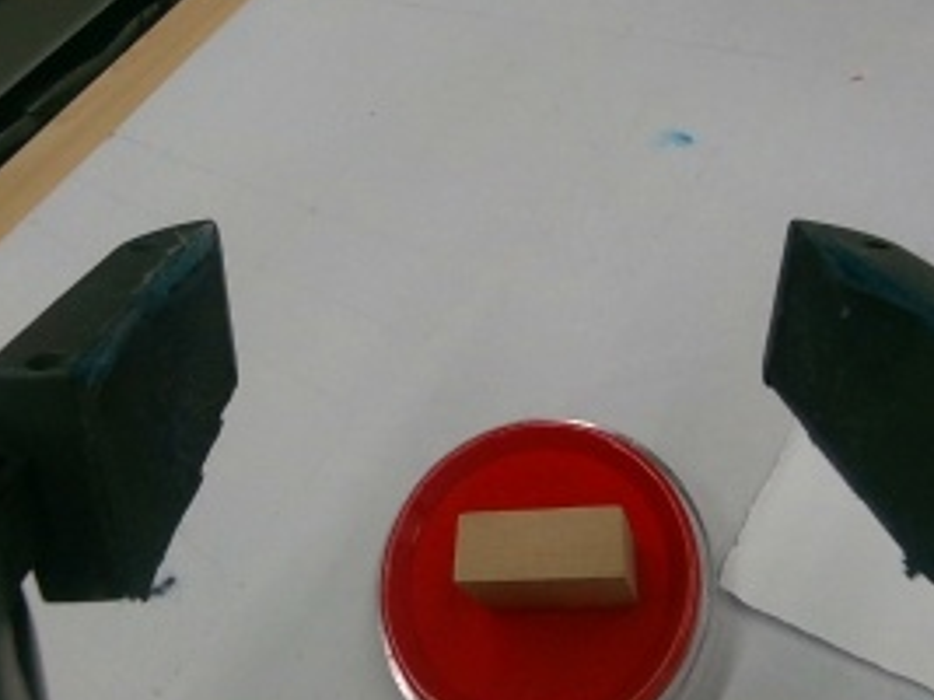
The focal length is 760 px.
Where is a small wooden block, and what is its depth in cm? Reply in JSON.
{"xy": [540, 558], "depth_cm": 15.5}
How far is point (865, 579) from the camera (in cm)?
16.6
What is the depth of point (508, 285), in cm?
24.4
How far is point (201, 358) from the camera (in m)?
0.097
